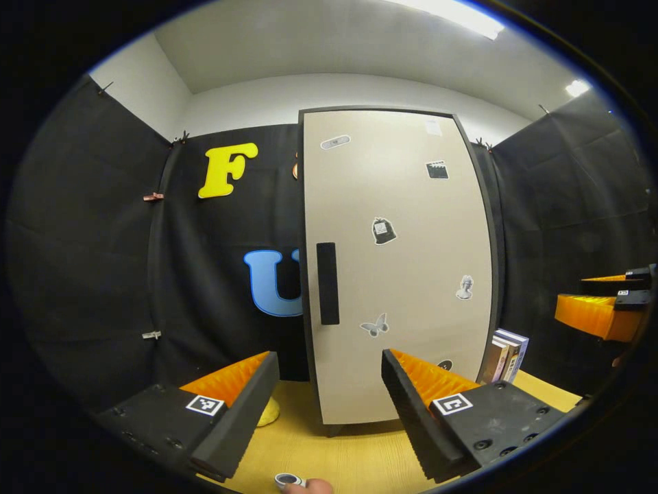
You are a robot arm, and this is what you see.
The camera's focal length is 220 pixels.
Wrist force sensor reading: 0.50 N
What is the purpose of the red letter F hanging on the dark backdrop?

The letter F is yellow, not red.

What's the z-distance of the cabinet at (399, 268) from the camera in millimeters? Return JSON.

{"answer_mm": 347}

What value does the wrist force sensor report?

The wrist force sensor reports 0.50 N.

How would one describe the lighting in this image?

The scene is lit by bright artificial ceiling lights.

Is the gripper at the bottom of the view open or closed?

The gripper is open.

